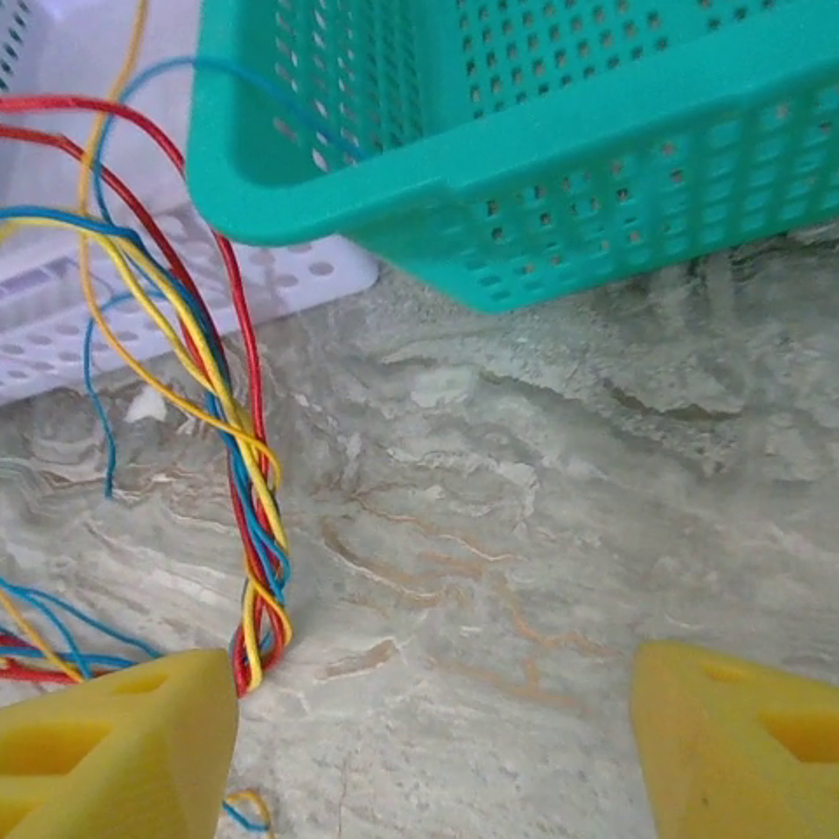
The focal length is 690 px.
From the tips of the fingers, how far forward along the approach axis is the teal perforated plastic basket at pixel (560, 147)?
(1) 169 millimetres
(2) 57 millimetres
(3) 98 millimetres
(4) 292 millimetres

2

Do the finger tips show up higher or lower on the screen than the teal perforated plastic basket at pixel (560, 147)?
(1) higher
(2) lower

2

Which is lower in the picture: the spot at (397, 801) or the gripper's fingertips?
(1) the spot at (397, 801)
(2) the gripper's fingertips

1

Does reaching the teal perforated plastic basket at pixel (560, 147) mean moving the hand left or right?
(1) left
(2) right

2

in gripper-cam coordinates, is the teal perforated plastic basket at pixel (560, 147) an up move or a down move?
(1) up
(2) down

1

